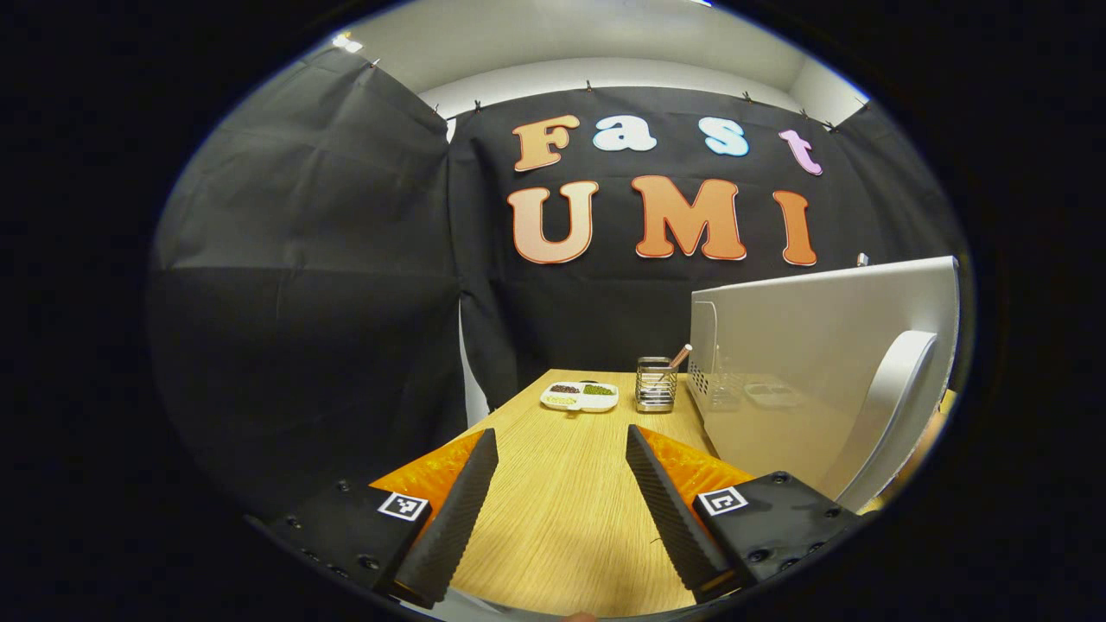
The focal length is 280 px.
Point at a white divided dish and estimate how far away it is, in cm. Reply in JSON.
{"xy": [585, 403], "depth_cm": 53.3}
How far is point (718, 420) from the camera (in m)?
0.311
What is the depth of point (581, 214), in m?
0.864
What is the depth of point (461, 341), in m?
1.006
